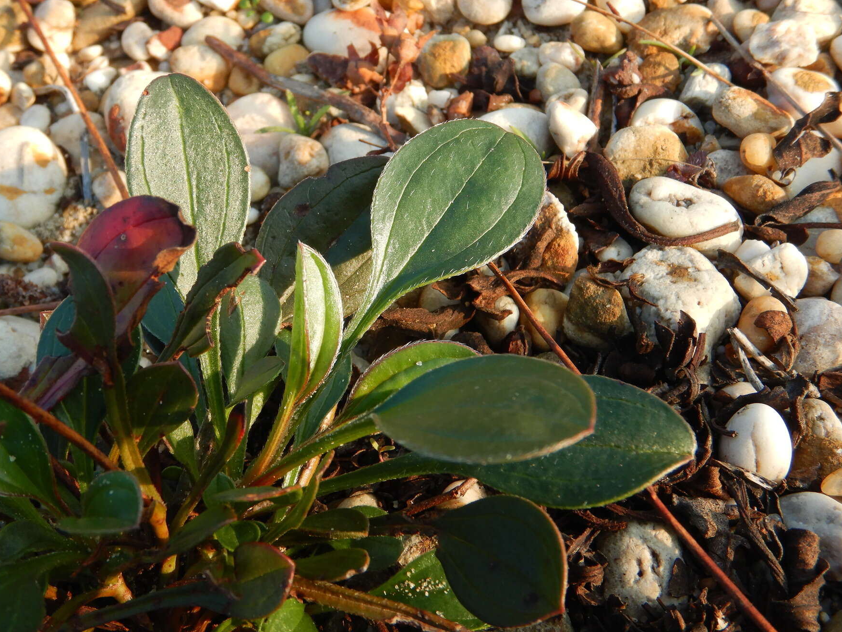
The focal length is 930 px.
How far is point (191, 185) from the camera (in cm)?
15.8
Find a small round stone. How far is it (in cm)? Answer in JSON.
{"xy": [753, 327], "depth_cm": 17.1}
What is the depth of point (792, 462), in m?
0.16
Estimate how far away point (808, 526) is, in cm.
15.4
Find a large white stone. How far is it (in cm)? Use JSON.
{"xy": [6, 179], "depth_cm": 21.1}
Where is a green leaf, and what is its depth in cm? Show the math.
Location: (448, 208)
Endpoints: (346, 342), (517, 137)
Apparent size = sqrt((517 - 346)^2 + (342 - 137)^2) = 267 px
Actual size: about 4.4 cm
Depth = focal length * actual size / apparent size = 930 * 4.4 / 267 = 15.3 cm
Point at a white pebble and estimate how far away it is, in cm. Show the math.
Location: (758, 442)
Endpoints: (734, 413), (785, 477)
Apparent size = sqrt((785 - 734)^2 + (477 - 413)^2) = 82 px
Actual size: about 1.4 cm
Depth = focal length * actual size / apparent size = 930 * 1.4 / 82 = 15.9 cm
